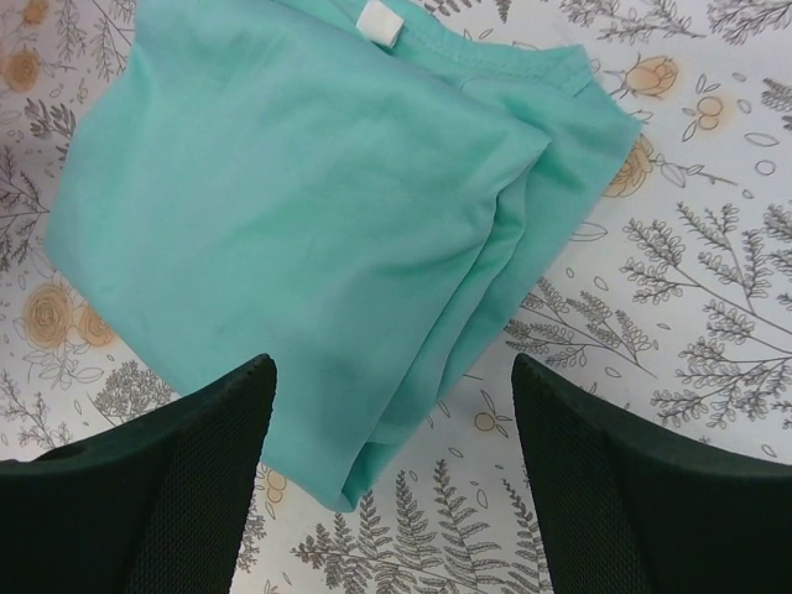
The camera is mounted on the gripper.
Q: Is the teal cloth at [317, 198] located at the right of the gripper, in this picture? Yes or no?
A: No.
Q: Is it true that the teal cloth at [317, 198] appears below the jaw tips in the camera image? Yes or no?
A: No.
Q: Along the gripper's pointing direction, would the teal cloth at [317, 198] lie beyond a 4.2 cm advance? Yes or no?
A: Yes.
